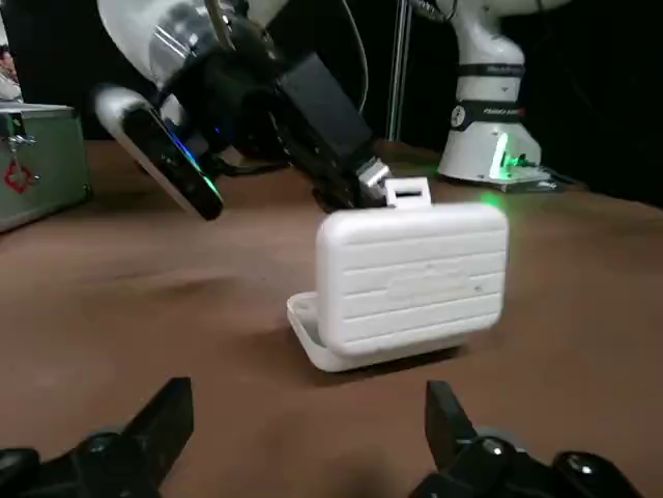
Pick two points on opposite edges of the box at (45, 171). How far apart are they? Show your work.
Real size ≈ 12.4 cm
Endpoints: (45, 105), (45, 215)
Apparent size = 215 − 105 = 110 px
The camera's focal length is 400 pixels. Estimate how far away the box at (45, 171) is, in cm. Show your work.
Depth = focal length × real size / apparent size = 400 × 12.4 / 110 = 45.1 cm
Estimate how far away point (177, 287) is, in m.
0.321
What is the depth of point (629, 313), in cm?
31.2
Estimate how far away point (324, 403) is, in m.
0.209
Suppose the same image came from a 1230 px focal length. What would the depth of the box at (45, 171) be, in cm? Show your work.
Depth = focal length × real size / apparent size = 1230 × 12.4 / 110 = 138.7 cm
